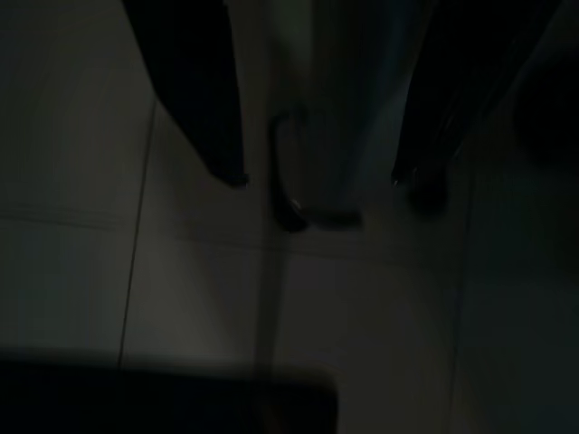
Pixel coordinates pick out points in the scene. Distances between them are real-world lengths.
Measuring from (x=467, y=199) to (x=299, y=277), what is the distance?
0.35m

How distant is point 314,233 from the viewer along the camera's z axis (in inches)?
25.88

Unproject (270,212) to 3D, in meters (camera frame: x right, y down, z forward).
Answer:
(-0.038, -0.023, 0.655)

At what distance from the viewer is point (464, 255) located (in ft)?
2.24

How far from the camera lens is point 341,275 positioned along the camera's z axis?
662 millimetres

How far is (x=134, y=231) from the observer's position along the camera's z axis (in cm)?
64.7

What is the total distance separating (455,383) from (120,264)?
2.189 ft

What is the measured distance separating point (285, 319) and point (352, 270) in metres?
0.15

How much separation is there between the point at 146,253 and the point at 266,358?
292 mm

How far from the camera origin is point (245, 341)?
0.65m

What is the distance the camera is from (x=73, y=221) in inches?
25.26

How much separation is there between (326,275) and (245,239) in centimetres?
16.2

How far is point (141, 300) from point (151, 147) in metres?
0.28

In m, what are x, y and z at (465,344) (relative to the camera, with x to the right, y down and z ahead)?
(0.335, 0.230, 0.683)

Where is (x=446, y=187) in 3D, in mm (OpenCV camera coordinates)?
(292, -71, 669)

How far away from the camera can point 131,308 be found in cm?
64.4

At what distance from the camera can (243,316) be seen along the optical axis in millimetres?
654

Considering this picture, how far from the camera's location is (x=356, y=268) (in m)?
0.66
